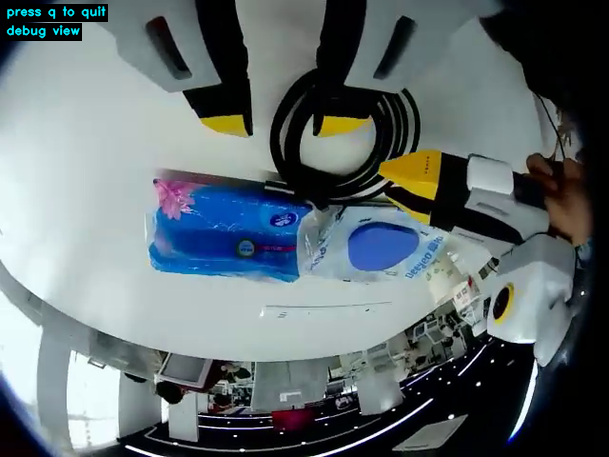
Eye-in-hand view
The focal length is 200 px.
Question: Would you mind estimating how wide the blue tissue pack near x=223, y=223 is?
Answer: 7.9 cm.

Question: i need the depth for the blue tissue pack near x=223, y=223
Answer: 17.2 cm.

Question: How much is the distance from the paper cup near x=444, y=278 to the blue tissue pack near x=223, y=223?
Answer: 32.3 cm.

